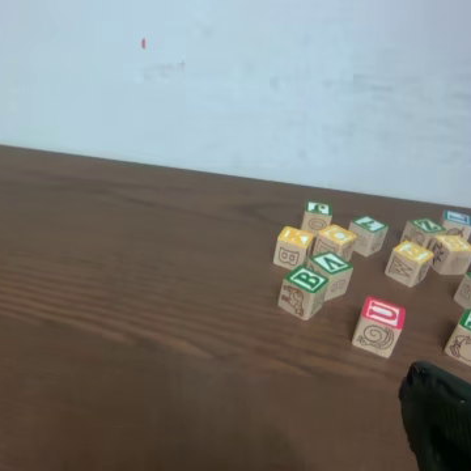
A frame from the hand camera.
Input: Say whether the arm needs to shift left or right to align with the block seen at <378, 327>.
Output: Right for the block seen at <378, 327>.
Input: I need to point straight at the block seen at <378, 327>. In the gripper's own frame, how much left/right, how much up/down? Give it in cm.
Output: The gripper should go 14.5 centimetres to the right and 13.3 centimetres down.
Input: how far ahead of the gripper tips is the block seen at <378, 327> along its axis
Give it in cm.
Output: About 18.9 centimetres, forward only.
